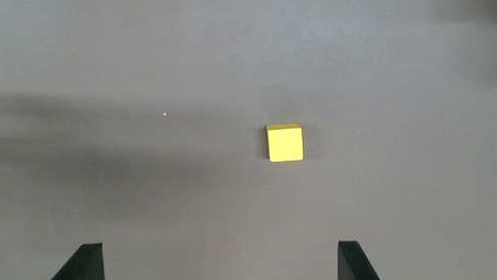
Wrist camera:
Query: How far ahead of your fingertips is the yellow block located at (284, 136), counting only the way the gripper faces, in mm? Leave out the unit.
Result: 429
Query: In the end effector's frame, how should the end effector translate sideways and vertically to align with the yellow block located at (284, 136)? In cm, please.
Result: 7 to the right, then 4 down
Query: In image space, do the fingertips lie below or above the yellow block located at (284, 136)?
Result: below
